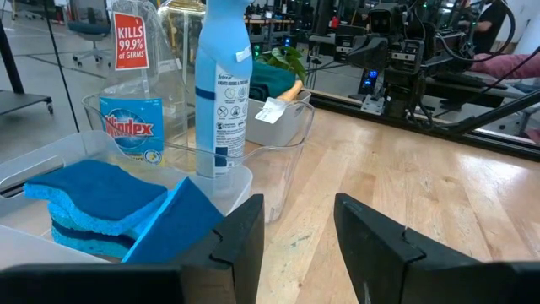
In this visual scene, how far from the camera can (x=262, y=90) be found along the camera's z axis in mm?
464

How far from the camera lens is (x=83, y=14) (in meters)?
3.65

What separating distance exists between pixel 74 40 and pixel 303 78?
530.1 centimetres

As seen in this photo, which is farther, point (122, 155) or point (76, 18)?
point (76, 18)

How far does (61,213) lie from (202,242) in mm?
210

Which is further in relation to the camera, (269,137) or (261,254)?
(269,137)

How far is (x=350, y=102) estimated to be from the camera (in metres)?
0.76

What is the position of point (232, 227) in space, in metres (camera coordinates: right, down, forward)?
(-0.011, 0.020, 0.076)

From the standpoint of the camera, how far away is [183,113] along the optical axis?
32.2 cm

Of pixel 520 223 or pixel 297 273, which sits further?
pixel 520 223

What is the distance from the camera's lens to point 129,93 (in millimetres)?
278

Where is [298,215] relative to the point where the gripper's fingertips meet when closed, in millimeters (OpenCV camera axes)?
(22, 56, 232)

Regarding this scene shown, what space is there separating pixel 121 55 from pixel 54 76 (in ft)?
13.08

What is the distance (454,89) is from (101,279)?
1179mm

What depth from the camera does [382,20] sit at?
1.666 ft

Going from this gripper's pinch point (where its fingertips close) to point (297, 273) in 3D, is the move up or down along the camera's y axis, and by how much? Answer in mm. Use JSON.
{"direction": "down", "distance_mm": 96}

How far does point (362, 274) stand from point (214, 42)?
0.768 ft

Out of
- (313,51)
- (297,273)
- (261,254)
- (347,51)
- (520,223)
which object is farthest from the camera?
(313,51)

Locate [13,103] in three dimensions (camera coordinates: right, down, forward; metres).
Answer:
(-2.084, -0.417, 2.184)

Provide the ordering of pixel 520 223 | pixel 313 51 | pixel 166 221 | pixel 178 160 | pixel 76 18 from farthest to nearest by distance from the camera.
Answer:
pixel 76 18, pixel 313 51, pixel 520 223, pixel 178 160, pixel 166 221

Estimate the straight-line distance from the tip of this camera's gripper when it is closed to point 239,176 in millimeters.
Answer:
174

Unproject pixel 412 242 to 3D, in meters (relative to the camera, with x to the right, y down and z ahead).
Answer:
(0.034, 0.021, 0.066)

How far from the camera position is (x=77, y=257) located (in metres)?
0.18

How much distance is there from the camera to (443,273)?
0.05m

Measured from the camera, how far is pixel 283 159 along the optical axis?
1.496 ft

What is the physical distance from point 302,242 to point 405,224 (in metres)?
0.14

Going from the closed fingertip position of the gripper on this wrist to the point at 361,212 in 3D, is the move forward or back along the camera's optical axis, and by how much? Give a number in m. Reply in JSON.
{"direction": "back", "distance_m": 0.024}
